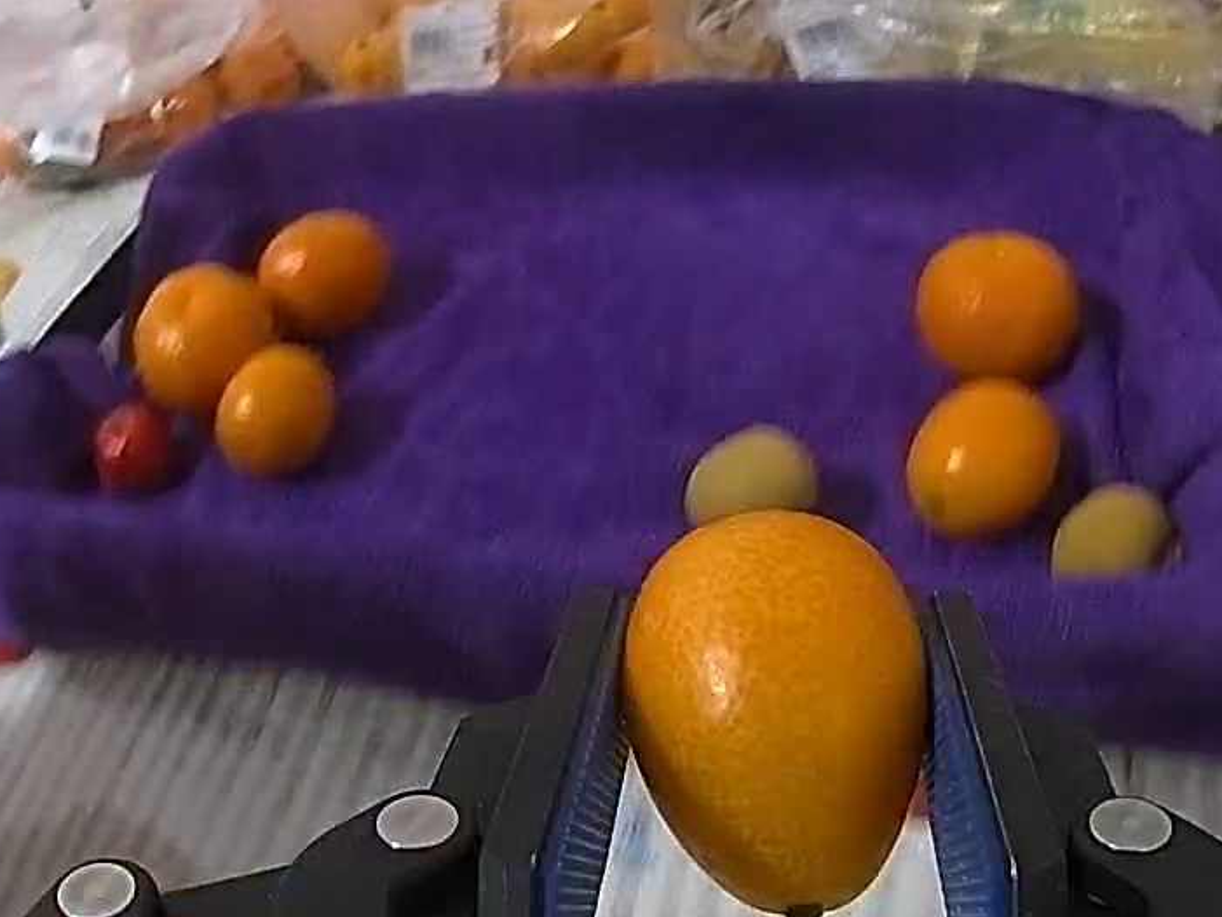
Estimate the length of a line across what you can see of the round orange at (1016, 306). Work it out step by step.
True size ~ 4.1 cm
Opposite edges: (916, 306), (1078, 306)
Size in pixels = 1078 - 916 = 162 px
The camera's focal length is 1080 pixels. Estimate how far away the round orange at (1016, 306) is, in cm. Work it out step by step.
Distance from the camera = focal length * true size / size in pixels = 1080 * 4.1 / 162 = 27.3 cm
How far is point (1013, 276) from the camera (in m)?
0.262
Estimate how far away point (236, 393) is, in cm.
25.6
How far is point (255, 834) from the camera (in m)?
0.191
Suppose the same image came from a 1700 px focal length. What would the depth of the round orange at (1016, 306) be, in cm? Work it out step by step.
Distance from the camera = focal length * true size / size in pixels = 1700 * 4.1 / 162 = 43.0 cm
